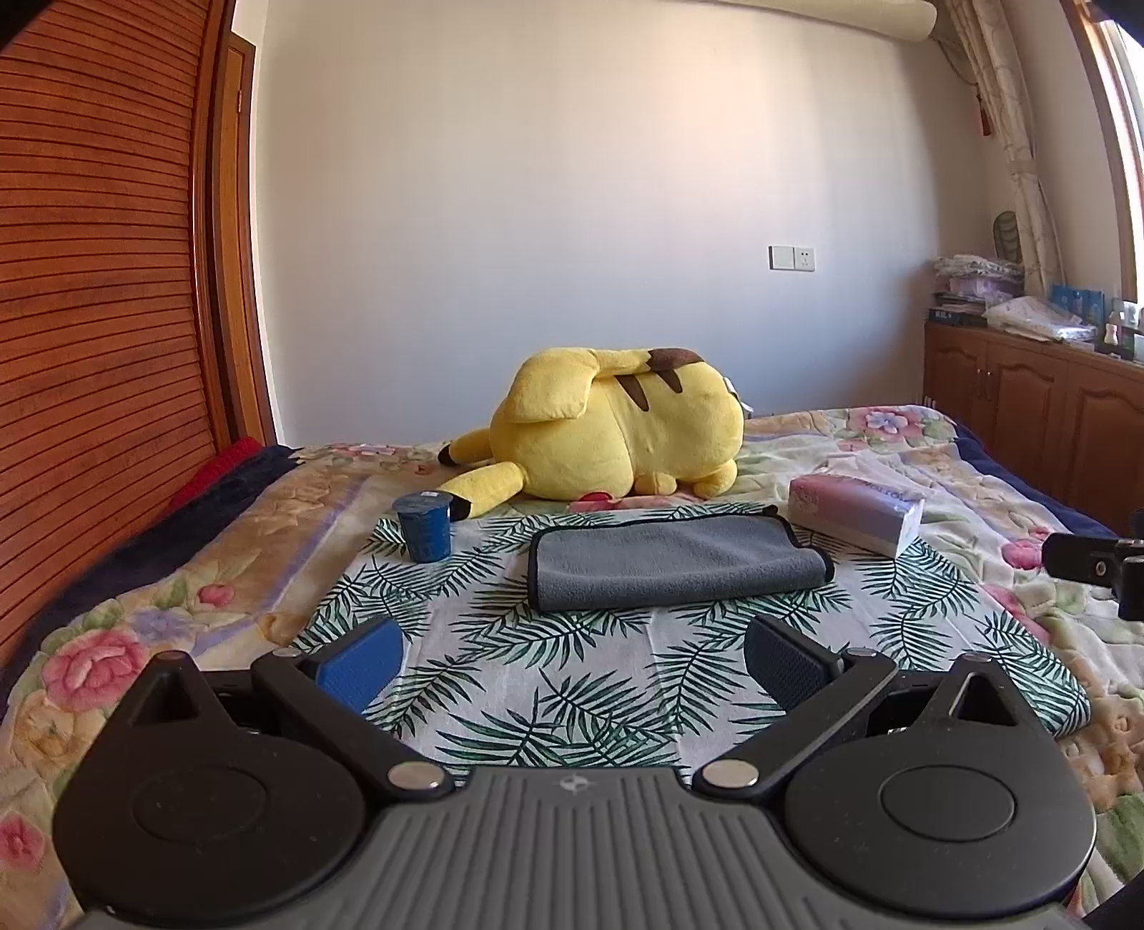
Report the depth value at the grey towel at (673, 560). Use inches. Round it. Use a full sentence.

The grey towel at (673, 560) lies at roughly 20 inches from the camera.

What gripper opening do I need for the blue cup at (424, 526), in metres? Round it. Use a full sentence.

The span of the blue cup at (424, 526) from edge to edge is 0.06 metres.

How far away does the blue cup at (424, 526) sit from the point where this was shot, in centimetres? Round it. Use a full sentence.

The depth of the blue cup at (424, 526) is 55 centimetres.

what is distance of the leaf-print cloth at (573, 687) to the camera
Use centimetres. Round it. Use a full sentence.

From where the picture was taken, the leaf-print cloth at (573, 687) is about 37 centimetres away.

